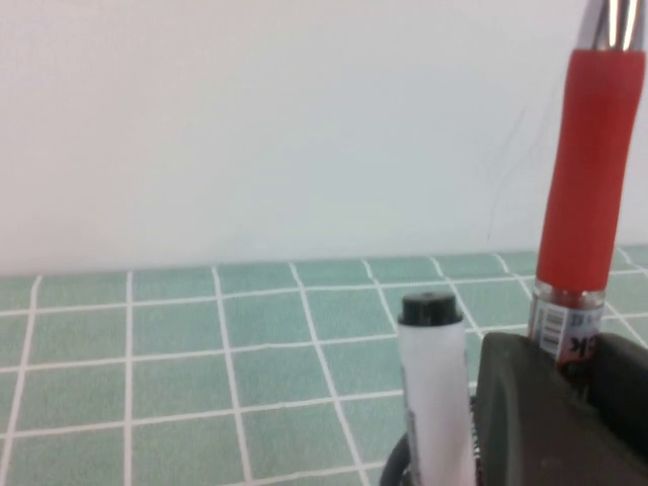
| depth order point (107,26) vs point (368,143) - farther | Point (368,143) |
| which farther point (519,136) vs point (117,352) | Point (519,136) |
| est. distance point (117,352) to point (368,143) | 18.0 centimetres |
| point (377,238) vs point (261,80) nearer | Point (261,80) |
| depth of point (68,50) | 29.0 centimetres |
